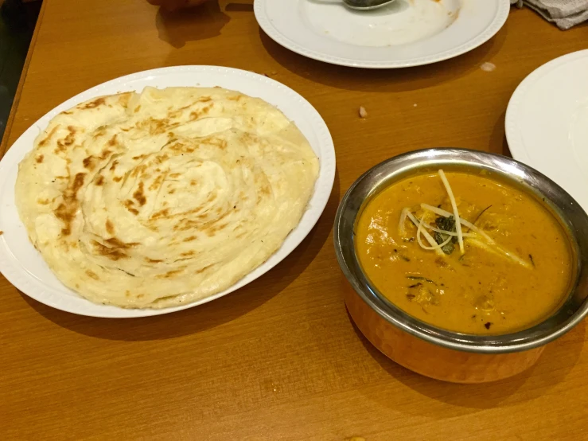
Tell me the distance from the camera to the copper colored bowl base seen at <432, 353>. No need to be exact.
Around 33 cm.

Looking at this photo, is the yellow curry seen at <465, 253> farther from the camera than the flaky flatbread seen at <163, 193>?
no

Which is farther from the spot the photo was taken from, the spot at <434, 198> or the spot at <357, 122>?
The spot at <357, 122>, it's more distant.

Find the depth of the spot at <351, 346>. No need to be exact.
38 cm or so.

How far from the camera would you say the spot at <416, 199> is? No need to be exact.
The depth is 38 cm.

